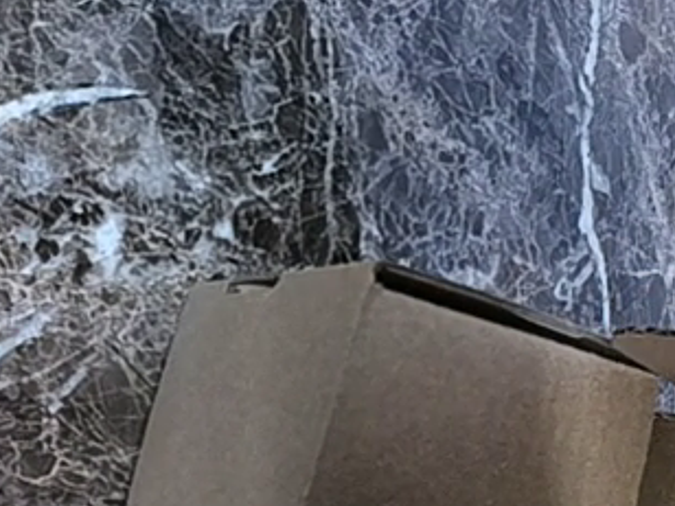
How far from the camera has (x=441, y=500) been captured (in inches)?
3.96

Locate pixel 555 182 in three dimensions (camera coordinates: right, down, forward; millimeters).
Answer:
(73, -23, 244)

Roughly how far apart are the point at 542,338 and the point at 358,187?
106 mm

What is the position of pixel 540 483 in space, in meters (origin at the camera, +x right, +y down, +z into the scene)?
(0.031, 0.035, 0.108)

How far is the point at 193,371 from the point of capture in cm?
15.8

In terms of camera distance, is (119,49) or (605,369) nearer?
(605,369)

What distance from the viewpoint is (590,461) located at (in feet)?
0.374

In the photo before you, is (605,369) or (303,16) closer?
(605,369)

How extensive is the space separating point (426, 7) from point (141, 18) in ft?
0.294

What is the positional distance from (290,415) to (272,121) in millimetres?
110

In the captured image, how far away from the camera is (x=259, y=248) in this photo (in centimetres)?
19.7

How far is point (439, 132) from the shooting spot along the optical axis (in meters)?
0.224

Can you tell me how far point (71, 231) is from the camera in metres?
0.175

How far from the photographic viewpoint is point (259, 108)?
0.198 meters

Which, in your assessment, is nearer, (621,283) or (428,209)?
(428,209)

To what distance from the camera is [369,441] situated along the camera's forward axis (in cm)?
9.8

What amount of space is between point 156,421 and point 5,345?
0.134ft

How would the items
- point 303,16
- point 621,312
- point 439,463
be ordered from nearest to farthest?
point 439,463, point 303,16, point 621,312

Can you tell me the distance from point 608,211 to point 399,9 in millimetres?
104

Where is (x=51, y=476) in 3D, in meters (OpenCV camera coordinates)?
(-0.070, 0.055, 0.171)

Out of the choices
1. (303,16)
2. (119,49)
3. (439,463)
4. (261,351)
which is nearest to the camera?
(439,463)

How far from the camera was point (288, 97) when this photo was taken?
202 mm

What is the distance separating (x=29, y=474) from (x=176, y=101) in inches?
3.99
